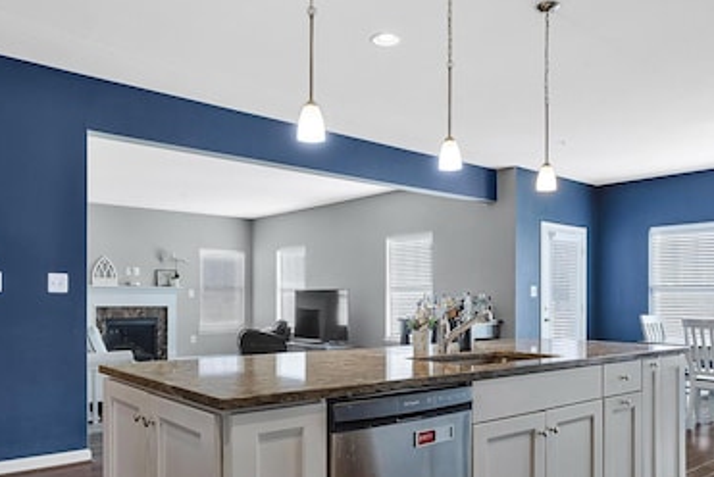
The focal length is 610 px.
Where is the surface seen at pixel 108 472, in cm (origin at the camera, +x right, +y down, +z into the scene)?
(-91, 86, 218)

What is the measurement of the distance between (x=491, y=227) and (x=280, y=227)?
4.36 metres

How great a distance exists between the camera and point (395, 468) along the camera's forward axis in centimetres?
182

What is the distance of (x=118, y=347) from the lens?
26.8 ft

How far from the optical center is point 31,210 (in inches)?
158

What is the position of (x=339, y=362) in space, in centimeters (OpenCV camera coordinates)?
(-7, 50, 238)

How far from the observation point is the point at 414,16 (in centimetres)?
340

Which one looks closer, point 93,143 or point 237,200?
point 93,143

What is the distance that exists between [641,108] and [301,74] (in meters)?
2.69

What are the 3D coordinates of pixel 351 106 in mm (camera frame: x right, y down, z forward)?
(-39, -1020, 4924)

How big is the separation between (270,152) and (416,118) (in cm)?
126

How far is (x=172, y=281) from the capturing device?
9.67 metres

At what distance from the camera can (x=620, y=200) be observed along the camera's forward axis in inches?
307

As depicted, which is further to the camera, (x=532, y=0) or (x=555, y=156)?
(x=555, y=156)

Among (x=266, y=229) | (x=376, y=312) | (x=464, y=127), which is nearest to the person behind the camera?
(x=464, y=127)

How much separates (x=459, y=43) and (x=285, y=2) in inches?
42.5

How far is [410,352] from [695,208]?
562 centimetres

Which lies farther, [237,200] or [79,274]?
[237,200]

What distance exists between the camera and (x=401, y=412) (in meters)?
1.85

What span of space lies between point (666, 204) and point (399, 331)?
3660 mm

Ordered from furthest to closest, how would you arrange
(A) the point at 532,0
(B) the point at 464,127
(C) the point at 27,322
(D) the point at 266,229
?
(D) the point at 266,229 > (B) the point at 464,127 > (C) the point at 27,322 > (A) the point at 532,0

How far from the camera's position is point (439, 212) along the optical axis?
7.69 metres

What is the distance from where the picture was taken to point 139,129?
4.44 m
